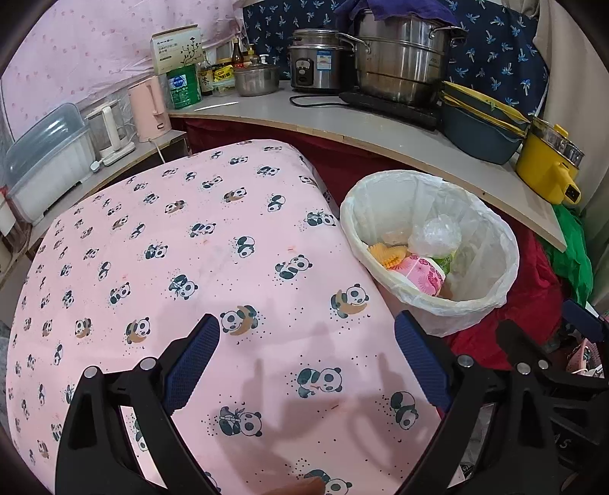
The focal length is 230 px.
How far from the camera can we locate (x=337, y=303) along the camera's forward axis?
0.677 feet

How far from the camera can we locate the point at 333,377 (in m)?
0.162

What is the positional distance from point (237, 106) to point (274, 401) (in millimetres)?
767

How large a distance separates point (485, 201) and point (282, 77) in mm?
1188

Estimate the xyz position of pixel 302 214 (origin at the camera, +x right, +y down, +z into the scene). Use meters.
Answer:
(-0.004, -0.040, 0.289)

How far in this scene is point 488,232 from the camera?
27.6cm

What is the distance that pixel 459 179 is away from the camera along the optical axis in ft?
1.051

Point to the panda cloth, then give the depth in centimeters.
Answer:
(171, 244), 27.0 centimeters

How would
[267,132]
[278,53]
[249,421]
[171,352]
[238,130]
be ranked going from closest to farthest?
[171,352] < [249,421] < [267,132] < [238,130] < [278,53]

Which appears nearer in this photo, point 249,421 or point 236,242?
point 249,421

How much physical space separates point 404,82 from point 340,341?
605 millimetres

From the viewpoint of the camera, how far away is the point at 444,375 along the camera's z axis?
6.2cm

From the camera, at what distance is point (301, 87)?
69.6 cm

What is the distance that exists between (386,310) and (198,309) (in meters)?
0.179

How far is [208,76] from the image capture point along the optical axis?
81.8cm

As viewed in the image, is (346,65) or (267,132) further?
(346,65)

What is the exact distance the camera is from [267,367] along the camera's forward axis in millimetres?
170

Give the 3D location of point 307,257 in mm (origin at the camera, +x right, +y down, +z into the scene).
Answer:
(2, 11, 246)
